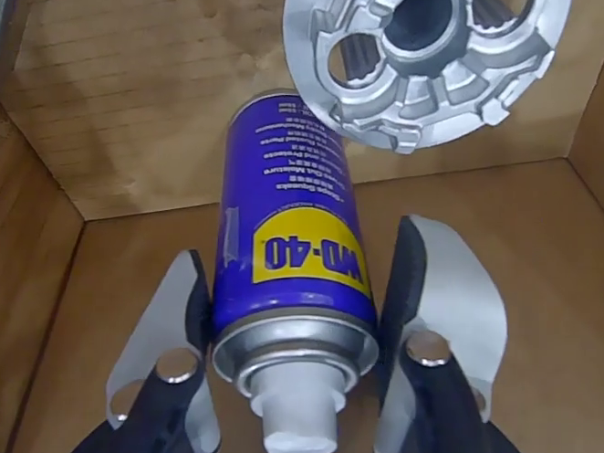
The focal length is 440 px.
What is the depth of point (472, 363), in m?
0.087
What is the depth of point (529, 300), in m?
0.163
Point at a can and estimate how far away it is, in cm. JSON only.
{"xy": [293, 288], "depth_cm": 10.1}
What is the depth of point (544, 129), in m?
0.191
